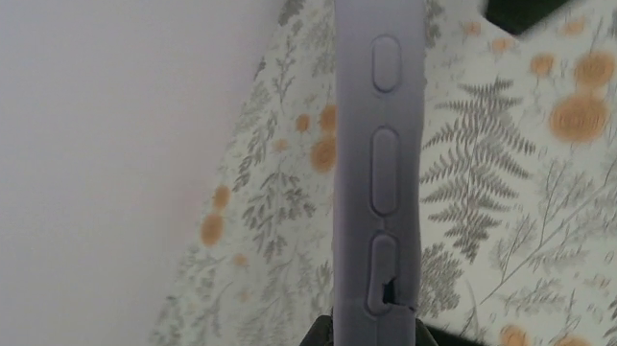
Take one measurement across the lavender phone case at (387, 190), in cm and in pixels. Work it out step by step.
Physical size ~ 1.2 cm
Edges: (335, 190), (417, 190)
Size in pixels = 417 - 335 = 82 px
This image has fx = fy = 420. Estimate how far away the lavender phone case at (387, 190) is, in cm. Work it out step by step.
Distance from the camera = focal length * physical size / size in pixels = 420 * 1.2 / 82 = 6.1 cm
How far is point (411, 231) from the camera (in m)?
0.063
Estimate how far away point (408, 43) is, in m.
0.061
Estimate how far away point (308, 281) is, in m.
0.411
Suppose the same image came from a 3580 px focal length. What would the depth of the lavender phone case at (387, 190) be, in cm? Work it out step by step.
Distance from the camera = focal length * physical size / size in pixels = 3580 * 1.2 / 82 = 52.4 cm
